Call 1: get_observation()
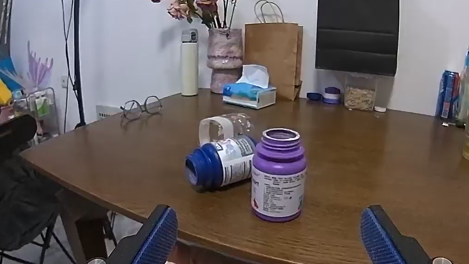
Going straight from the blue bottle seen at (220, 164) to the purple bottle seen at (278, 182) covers 9.6 centimetres.
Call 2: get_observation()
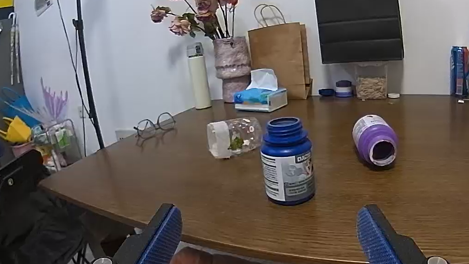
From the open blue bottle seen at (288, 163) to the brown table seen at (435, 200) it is 19.3 centimetres.
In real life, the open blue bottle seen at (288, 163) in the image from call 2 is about 10.8 centimetres long.
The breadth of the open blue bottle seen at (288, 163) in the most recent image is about 6.0 centimetres.
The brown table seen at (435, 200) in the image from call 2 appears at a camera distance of 30.1 centimetres.
